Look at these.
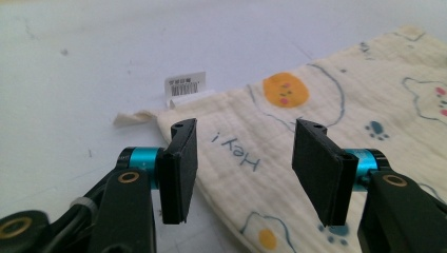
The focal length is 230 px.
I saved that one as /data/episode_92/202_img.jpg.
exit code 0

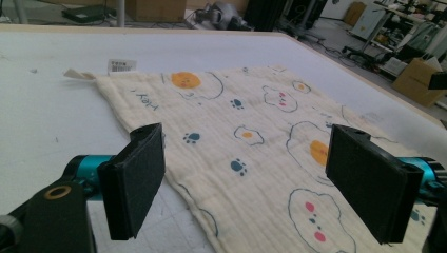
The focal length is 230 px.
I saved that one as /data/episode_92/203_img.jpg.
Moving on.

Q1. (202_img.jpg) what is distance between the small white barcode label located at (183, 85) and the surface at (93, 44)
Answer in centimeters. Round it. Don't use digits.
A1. nine centimetres

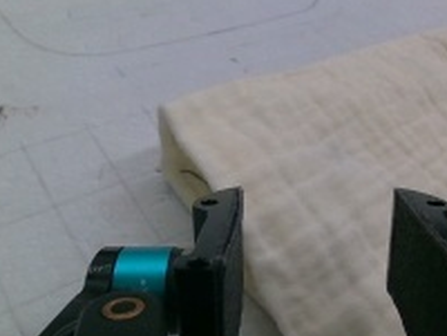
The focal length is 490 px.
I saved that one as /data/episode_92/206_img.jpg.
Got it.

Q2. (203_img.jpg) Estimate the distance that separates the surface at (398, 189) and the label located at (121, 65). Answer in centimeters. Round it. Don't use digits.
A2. twenty-eight centimetres

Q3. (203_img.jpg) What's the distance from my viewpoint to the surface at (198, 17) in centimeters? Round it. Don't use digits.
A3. two hundred forty-seven centimetres

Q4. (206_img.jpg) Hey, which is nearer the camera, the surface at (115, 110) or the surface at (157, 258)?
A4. the surface at (157, 258)

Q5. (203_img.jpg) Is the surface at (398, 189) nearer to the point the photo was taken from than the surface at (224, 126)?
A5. yes

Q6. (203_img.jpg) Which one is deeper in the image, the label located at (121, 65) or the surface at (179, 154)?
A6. the label located at (121, 65)

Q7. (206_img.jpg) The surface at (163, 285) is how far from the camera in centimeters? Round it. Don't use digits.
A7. eight centimetres

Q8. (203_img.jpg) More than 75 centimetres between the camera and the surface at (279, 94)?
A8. no

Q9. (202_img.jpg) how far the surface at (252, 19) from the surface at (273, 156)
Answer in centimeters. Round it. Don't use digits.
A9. sixteen centimetres

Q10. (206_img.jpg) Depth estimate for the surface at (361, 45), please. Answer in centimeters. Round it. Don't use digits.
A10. twenty-two centimetres

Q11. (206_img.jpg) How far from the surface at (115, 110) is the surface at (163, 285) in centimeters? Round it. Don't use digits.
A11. ten centimetres

